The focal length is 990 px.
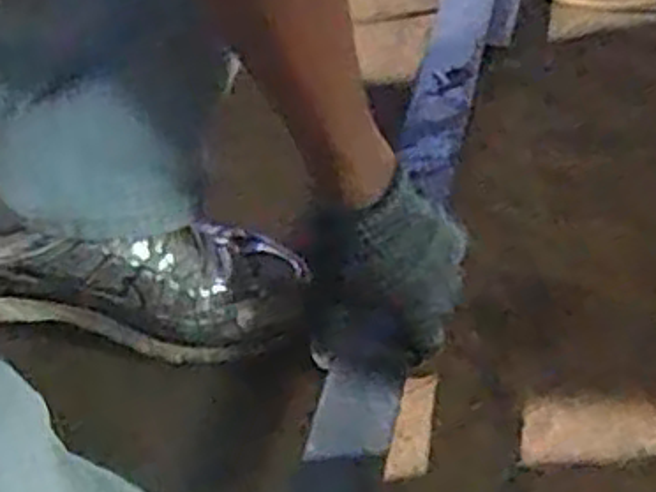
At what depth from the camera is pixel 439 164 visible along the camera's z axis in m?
0.741

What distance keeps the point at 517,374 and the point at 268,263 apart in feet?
0.596

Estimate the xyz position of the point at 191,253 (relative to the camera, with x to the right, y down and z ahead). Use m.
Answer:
(-0.086, 0.005, 0.633)

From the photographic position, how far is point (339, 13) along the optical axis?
50.2 cm

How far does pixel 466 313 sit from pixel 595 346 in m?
0.090

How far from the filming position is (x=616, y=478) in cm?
57.9

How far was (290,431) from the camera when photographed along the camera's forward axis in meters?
0.647

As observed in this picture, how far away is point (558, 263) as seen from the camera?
724mm

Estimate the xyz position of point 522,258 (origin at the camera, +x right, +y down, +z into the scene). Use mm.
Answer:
(143, 10, 723)

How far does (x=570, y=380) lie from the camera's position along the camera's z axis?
2.123 ft

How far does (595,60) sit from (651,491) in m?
0.444

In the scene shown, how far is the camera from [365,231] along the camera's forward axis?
1.894 ft

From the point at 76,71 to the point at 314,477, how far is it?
0.927ft

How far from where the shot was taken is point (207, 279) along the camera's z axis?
2.086ft

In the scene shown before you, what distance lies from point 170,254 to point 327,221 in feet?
0.363

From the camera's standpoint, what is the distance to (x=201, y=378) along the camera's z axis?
0.654m

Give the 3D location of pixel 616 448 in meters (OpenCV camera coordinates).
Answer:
(0.178, 0.125, 0.599)

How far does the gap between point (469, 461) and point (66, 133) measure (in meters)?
0.308
